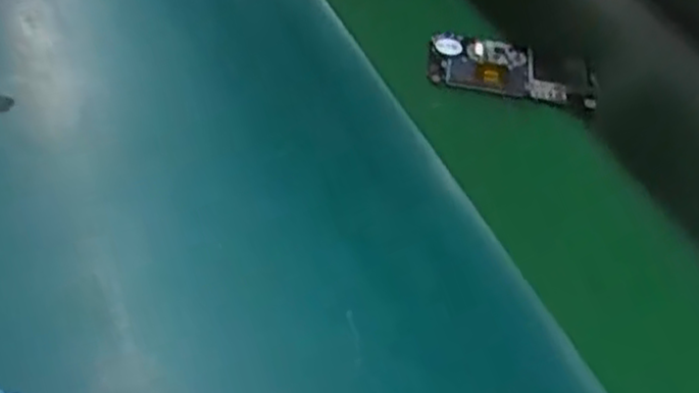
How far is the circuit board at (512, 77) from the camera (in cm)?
56.2
